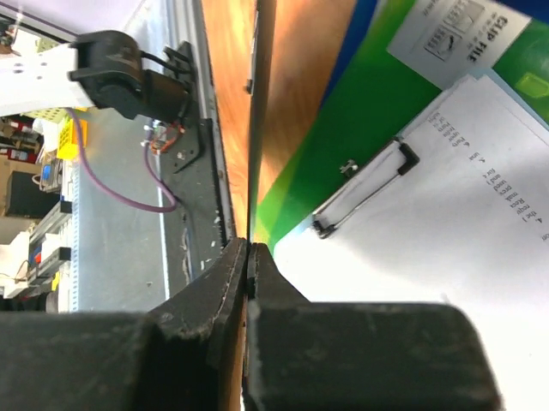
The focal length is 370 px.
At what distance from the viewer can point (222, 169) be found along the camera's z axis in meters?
0.472

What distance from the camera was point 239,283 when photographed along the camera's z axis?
96 mm

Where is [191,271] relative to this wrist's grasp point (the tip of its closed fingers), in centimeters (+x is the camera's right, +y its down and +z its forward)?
(-9.5, 6.7, 31.6)

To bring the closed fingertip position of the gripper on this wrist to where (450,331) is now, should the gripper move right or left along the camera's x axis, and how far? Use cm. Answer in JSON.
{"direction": "right", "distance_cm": 2.6}

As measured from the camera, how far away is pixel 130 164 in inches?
25.29

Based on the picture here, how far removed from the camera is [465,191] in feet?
0.714

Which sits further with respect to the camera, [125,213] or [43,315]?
[125,213]

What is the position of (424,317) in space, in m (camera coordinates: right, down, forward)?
(0.014, 0.010, 0.034)

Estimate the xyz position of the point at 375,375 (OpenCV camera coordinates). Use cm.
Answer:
(0.8, 1.4, 3.0)

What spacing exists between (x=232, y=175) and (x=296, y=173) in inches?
5.16

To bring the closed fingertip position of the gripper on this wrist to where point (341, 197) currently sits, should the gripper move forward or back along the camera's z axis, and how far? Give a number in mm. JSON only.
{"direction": "forward", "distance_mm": 131}

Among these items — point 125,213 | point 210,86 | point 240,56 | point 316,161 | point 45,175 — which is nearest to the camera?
point 316,161

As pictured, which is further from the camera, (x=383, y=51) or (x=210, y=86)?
(x=210, y=86)

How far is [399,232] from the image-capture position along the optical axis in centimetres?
24.6

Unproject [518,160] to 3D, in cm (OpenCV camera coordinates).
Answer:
(13.1, -2.4, 19.9)

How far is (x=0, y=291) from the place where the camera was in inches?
38.59

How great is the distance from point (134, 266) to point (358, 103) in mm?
450

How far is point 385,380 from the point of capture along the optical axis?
0.099 feet

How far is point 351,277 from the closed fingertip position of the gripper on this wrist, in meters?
0.144

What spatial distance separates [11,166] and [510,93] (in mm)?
4564

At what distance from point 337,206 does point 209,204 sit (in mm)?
222

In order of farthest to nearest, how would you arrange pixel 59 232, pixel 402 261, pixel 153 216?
pixel 59 232 → pixel 153 216 → pixel 402 261

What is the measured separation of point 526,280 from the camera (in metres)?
0.195

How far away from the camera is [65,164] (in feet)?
2.998

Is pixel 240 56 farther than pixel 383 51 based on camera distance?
Yes

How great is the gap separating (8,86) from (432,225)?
0.473 meters
